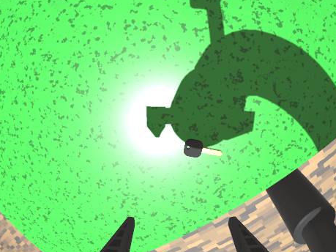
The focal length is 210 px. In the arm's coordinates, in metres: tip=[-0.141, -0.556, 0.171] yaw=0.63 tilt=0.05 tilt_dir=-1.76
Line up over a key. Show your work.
Key: at (198, 148)
Spot straight below the gripper: (181, 157)
Offset right in the image ~ 0.020 m
Offset up in the image ~ 0.014 m
Image right, in the arm's axes = (cos(yaw), sin(yaw)) = (cos(0.63), sin(0.63)) = (0.808, 0.589)
Image up, in the arm's axes = (-sin(yaw), cos(yaw)) = (-0.589, 0.808)
Move = offset right * image right + offset up * image up = 0.020 * (0.808, 0.589) + 0.014 * (-0.589, 0.808) = (0.008, 0.023) m
Goal = tip + move = (-0.141, -0.556) + (0.008, 0.023) = (-0.133, -0.533) m
Distance to move = sqrt(0.008**2 + 0.023**2) = 0.024 m
Lined up to begin with (within 0.02 m)? 0.024 >= 0.02, so no
